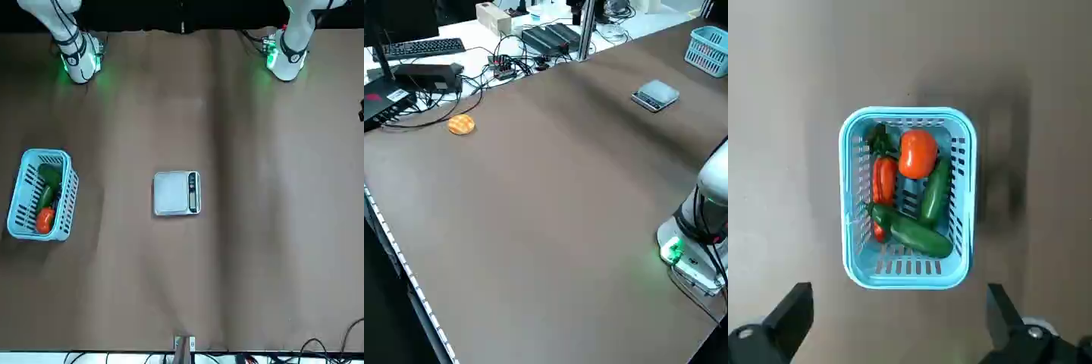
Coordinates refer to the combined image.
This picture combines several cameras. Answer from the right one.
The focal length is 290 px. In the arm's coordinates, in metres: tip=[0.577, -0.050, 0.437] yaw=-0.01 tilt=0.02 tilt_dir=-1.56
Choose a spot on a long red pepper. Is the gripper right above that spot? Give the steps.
Long red pepper: at (884, 181)
Where the gripper would land: (914, 181)
Offset right in the picture ≈ -0.053 m
Offset up in the picture ≈ 0.005 m
Picture right, in the arm's axes = (cos(yaw), sin(yaw)) = (cos(-0.01), sin(-0.01)) = (1.000, -0.010)
Picture up, in the arm's axes = (-sin(yaw), cos(yaw)) = (0.010, 1.000)
Move = offset right × picture right + offset up × picture up = -0.053 × (1.000, -0.010) + 0.005 × (0.010, 1.000) = (-0.053, 0.006) m
Goal = tip + move = (0.577, -0.050) + (-0.053, 0.006) = (0.524, -0.044) m
Distance to move = √((-0.053)² + 0.006²) = 0.053 m
Lined up (within 0.02 m)? 0.053 ≥ 0.02, so no
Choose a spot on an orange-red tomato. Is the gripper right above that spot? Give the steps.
Orange-red tomato: at (917, 154)
Where the gripper would land: (914, 181)
Offset right in the picture ≈ 0.007 m
Offset up in the picture ≈ 0.056 m
Picture right, in the arm's axes = (cos(yaw), sin(yaw)) = (cos(-0.01), sin(-0.01)) = (1.000, -0.010)
Picture up, in the arm's axes = (-sin(yaw), cos(yaw)) = (0.010, 1.000)
Move = offset right × picture right + offset up × picture up = 0.007 × (1.000, -0.010) + 0.056 × (0.010, 1.000) = (0.008, 0.056) m
Goal = tip + move = (0.577, -0.050) + (0.008, 0.056) = (0.585, 0.006) m
Distance to move = √(0.008² + 0.056²) = 0.057 m
Lined up (within 0.02 m)? 0.057 ≥ 0.02, so no
